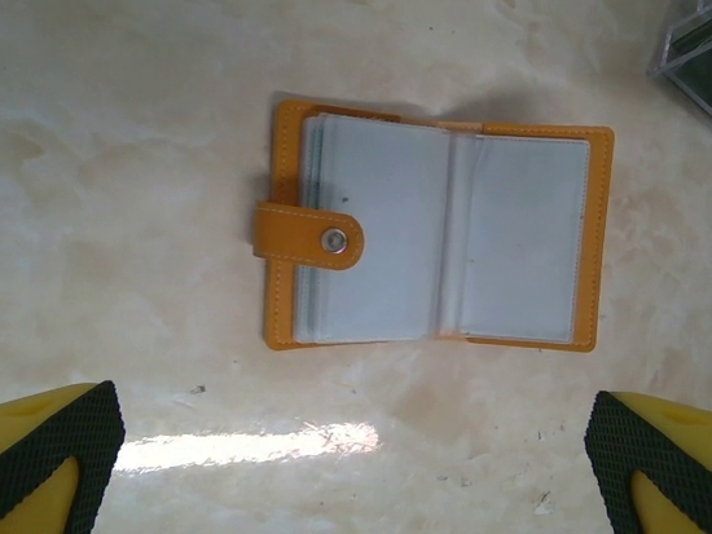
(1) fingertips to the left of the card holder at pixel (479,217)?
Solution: yes
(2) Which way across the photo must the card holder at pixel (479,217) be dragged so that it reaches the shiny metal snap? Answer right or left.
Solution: left
